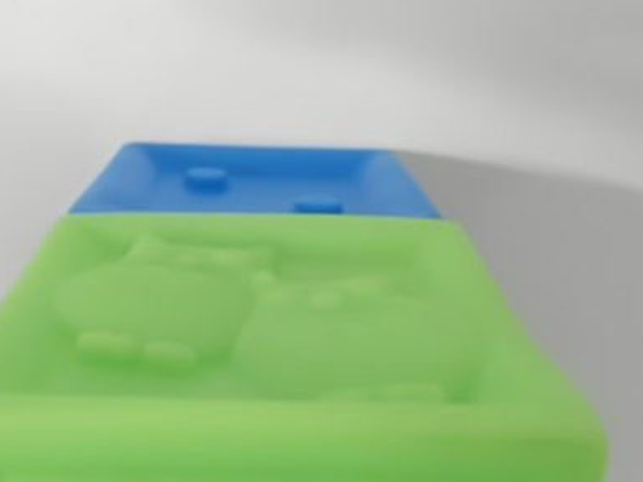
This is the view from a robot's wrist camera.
Is the camera closer to the surface at <154, 375> than to the surface at <451, 7>?
Answer:
yes
Is the camera closer to the surface at <108, 183> than to the surface at <272, 149>?
Answer:
yes
Is the camera closer to the surface at <362, 444> than to the surface at <582, 323>?
Answer:
yes
Is the surface at <196, 58> more than 300 millimeters from where the picture was taken?
Answer:
no
Between the surface at <154, 375> and the surface at <362, 444>, how far is it? Give it in mm.
Answer:
20 millimeters
I'd like to know the distance between the surface at <196, 58> and the surface at <582, 323>. Give it in mm.
Answer:
93 millimeters
